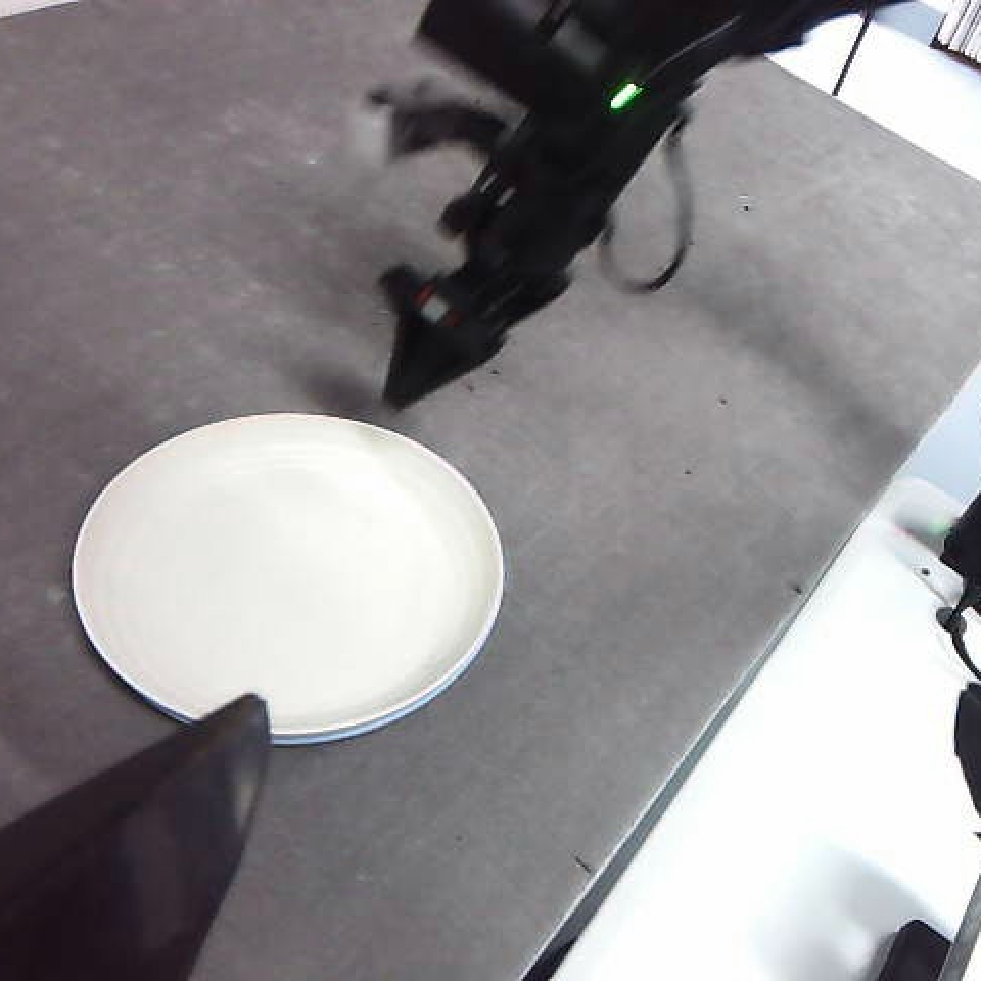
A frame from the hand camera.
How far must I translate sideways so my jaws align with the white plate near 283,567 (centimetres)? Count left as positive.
18
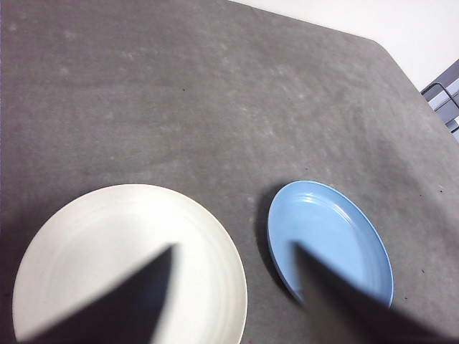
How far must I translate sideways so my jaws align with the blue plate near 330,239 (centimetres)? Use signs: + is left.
-13
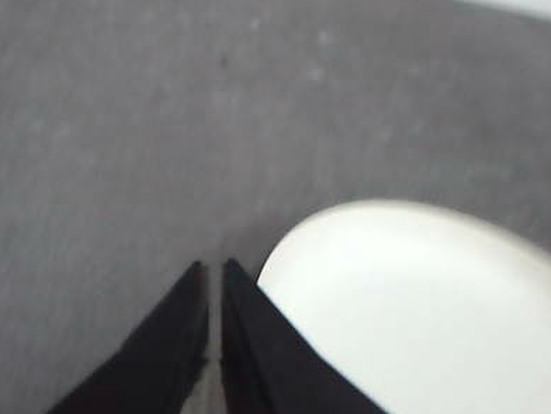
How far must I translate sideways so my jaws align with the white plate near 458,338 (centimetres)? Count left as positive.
-12
